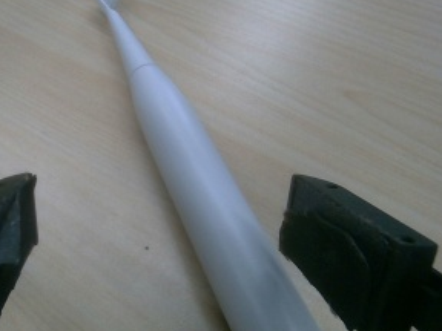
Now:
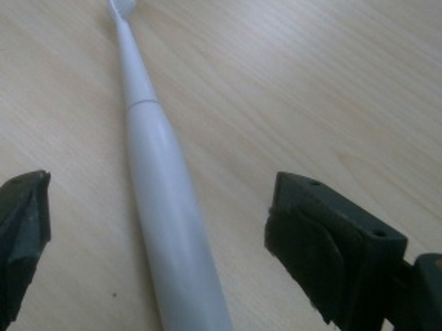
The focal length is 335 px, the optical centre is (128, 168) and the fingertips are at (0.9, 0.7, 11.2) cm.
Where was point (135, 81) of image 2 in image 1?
[131, 51]
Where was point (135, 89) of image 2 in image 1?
[132, 57]
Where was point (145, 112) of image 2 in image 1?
[145, 75]
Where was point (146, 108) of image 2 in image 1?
[146, 71]
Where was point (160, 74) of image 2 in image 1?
[154, 51]
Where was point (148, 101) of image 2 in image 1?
[147, 65]
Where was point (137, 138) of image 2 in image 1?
[143, 99]
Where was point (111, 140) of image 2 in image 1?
[119, 112]
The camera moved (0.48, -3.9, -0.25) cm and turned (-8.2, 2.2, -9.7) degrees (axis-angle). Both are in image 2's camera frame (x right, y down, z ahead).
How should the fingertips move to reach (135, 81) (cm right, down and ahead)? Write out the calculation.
In image 1: (131, 51)
Lens distortion: small
Without the rotation = (131, 51) rotated by (8.2, -2.2, 9.7) degrees = (143, -4)
Disparity in y = -4 - 81 = -85 px
Pixels from centre = -4 - 168 = -172 px
Depth = (focal length * move down - pixels from centre * move ahead) / disparity = (335 * (-3.9) - (-172) * (-0.25)) / (-85) = (-1306.5 - 43) / (-85) = -1349.5 / (-85) = 15.9 cm
Right of the camera = (x - centre x) * depth / focal length = (135 - 128) * 15.9 / 335 = 0.3 cm
Down from the camera = (y - centre y) * depth / focal length = (81 - 168) * 15.9 / 335 = -4.1 cm
From the fingertips = (right, down, depth) - fingertips = (0.3, -4.1, 15.9) - (0.9, 0.7, 11.2) = (-0.6, -4.8, 4.7) cm
If I closed now, would that point be between the fingertips? no
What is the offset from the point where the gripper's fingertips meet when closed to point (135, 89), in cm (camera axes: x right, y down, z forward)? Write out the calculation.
In image 1: (132, 57)
Lens distortion: small
Without the rotation = (132, 57) rotated by (8.2, -2.2, 9.7) degrees = (143, 2)
Disparity in y = 2 - 89 = -87 px
Pixels from centre = 2 - 168 = -166 px
Depth = (focal length * move down - pixels from centre * move ahead) / disparity = (335 * (-3.9) - (-166) * (-0.25)) / (-87) = (-1306.5 - 41.5) / (-87) = -1348 / (-87) = 15.5 cm
Right of the camera = (x - centre x) * depth / focal length = (135 - 128) * 15.5 / 335 = 0.3 cm
Down from the camera = (y - centre y) * depth / focal length = (89 - 168) * 15.5 / 335 = -3.7 cm
From the fingertips = (right, down, depth) - fingertips = (0.3, -3.7, 15.5) - (0.9, 0.7, 11.2) = (-0.6, -4.4, 4.3) cm
If I closed now, would that point be between the fingertips? no
